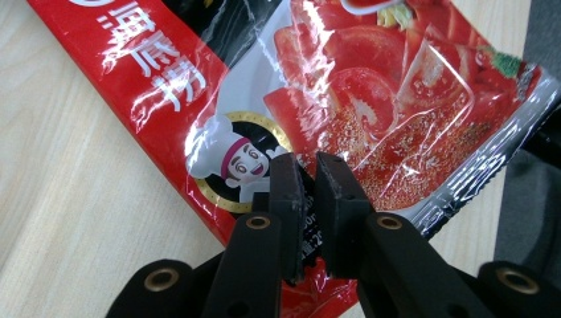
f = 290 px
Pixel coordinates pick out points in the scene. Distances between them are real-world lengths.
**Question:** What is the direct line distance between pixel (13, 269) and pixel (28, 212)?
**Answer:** ~0.025 m

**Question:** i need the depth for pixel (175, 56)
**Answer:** ~0.121 m

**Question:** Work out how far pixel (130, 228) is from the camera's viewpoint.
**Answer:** ~0.131 m

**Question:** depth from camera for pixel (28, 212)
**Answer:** ~0.131 m

